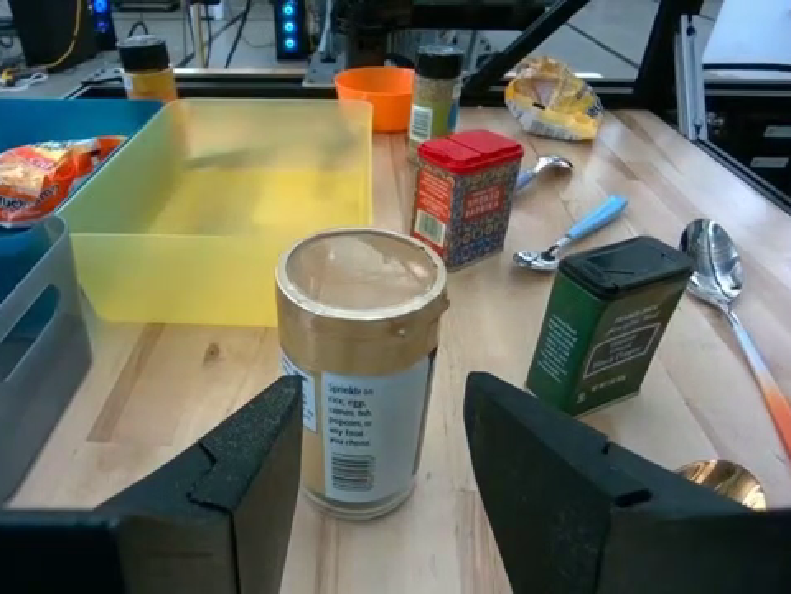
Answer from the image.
Is 1.4 inches more than the distance from the fingertips to the tan-lidded jar?
nope
